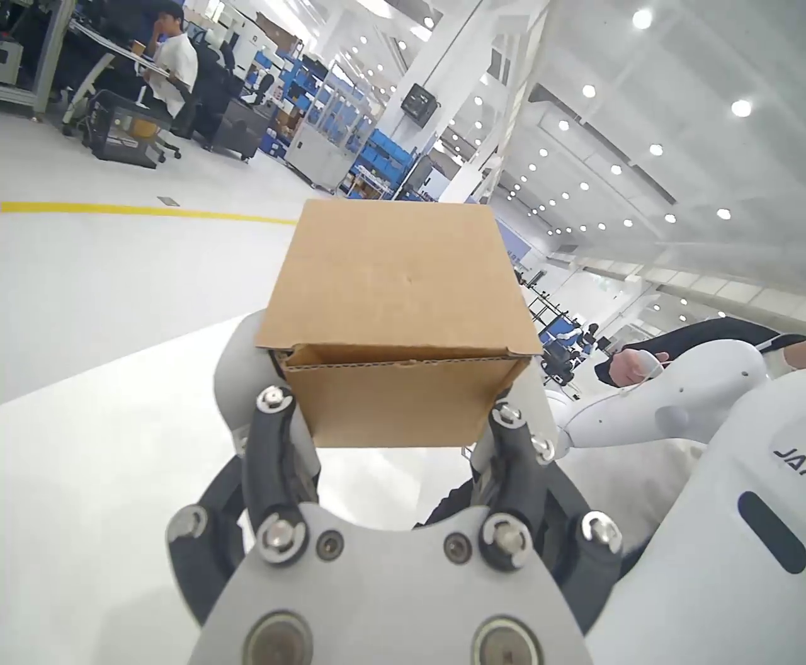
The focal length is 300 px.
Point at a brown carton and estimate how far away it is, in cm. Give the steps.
Pixel: (403, 296)
Edge pixels: (261, 323), (533, 323)
Size in the image = 533 - 261 = 272 px
True size: about 8.5 cm
Distance from the camera = focal length * true size / size in the image = 300 * 8.5 / 272 = 9.4 cm
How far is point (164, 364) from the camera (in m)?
0.525
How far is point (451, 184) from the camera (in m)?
7.225
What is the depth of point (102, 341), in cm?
115.0
